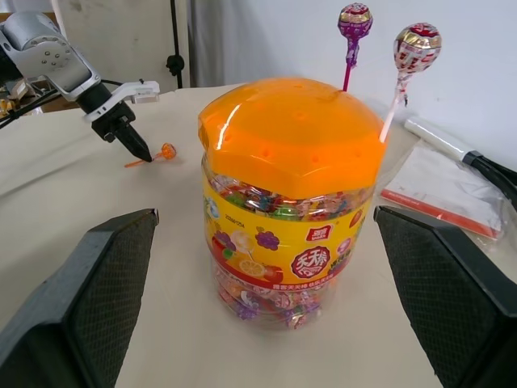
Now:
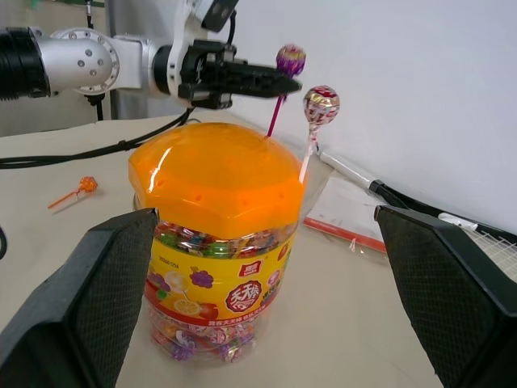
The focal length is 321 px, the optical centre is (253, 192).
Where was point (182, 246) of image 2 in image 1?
[250, 205]
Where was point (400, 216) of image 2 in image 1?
on the gripper
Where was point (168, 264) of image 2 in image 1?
[234, 223]
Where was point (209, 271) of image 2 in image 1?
[275, 232]
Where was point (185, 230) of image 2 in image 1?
[252, 189]
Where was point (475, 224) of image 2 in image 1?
out of view
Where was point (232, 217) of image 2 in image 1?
[301, 175]
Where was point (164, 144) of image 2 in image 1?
[234, 99]
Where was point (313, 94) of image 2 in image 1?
[408, 34]
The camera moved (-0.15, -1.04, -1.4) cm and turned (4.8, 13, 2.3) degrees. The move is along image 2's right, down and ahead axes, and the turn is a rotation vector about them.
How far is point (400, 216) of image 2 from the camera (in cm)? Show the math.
Same point in image 1: it moves with the camera, so can't triangulate
Depth ≈ 8.9 cm
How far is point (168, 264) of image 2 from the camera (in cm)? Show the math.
Same point in image 1: (234, 223)
Lens distortion: small
Without the rotation = (234, 223) rotated by (-4.8, -13, -2.3) degrees = (160, 255)
Shift in y = 255 - 264 = -9 px, too small to triangulate
Depth ≈ 23.8 cm
